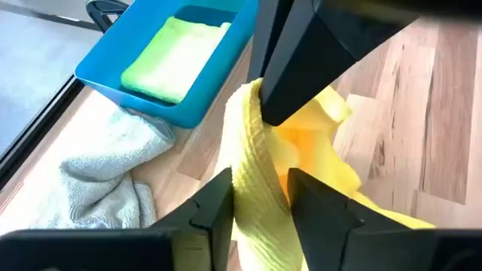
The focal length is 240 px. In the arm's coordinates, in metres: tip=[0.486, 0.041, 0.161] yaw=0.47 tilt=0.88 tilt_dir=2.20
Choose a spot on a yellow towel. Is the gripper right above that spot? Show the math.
Yellow towel: at (263, 149)
Spot straight below the gripper: (265, 180)
Offset right in the picture ≈ 0.003 m
Offset up in the picture ≈ 0.003 m
Picture right, in the arm's axes = (cos(yaw), sin(yaw)) = (cos(0.47), sin(0.47)) = (0.892, 0.453)
Picture up, in the arm's axes = (-sin(yaw), cos(yaw)) = (-0.453, 0.892)
Move = offset right × picture right + offset up × picture up = 0.003 × (0.892, 0.453) + 0.003 × (-0.453, 0.892) = (0.001, 0.004) m
New position = tip + move = (0.486, 0.041) + (0.001, 0.004) = (0.487, 0.045) m
Distance to move = √(0.001² + 0.004²) = 0.004 m
Lined up (within 0.02 m)? 0.004 < 0.02, so yes
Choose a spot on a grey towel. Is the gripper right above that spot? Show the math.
Grey towel: at (96, 199)
Spot straight below the gripper: (265, 180)
Offset right in the picture ≈ -0.202 m
Offset up in the picture ≈ 0.037 m (measured in the arm's xy plane; from this camera angle, the point appears below the landing spot)
Picture right, in the arm's axes = (cos(yaw), sin(yaw)) = (cos(0.47), sin(0.47)) = (0.892, 0.453)
Picture up, in the arm's axes = (-sin(yaw), cos(yaw)) = (-0.453, 0.892)
Move = offset right × picture right + offset up × picture up = -0.202 × (0.892, 0.453) + 0.037 × (-0.453, 0.892) = (-0.197, -0.059) m
New position = tip + move = (0.486, 0.041) + (-0.197, -0.059) = (0.289, -0.018) m
Distance to move = √((-0.197)² + (-0.059)²) = 0.206 m
Lined up (within 0.02 m)? 0.206 ≥ 0.02, so no
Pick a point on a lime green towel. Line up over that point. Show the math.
Lime green towel: at (161, 74)
Spot straight below the gripper: (265, 180)
Offset right in the picture ≈ -0.161 m
Offset up in the picture ≈ 0.226 m
Picture right, in the arm's axes = (cos(yaw), sin(yaw)) = (cos(0.47), sin(0.47)) = (0.892, 0.453)
Picture up, in the arm's axes = (-sin(yaw), cos(yaw)) = (-0.453, 0.892)
Move = offset right × picture right + offset up × picture up = -0.161 × (0.892, 0.453) + 0.226 × (-0.453, 0.892) = (-0.246, 0.129) m
New position = tip + move = (0.486, 0.041) + (-0.246, 0.129) = (0.240, 0.170) m
Distance to move = √((-0.246)² + 0.129²) = 0.278 m
Already lined up (within 0.02 m)? 0.278 ≥ 0.02, so no
